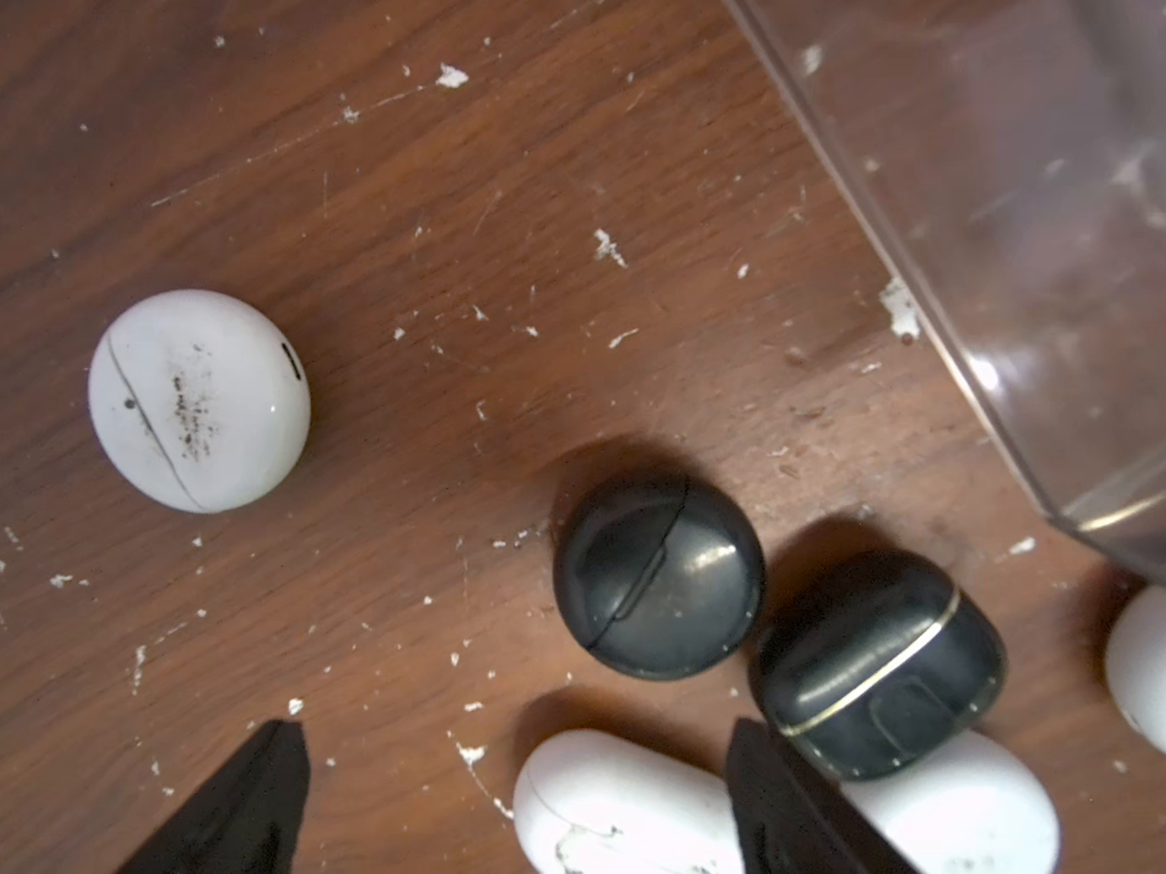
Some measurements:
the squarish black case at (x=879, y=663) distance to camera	13 cm
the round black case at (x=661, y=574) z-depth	13 cm
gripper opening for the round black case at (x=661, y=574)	5 cm
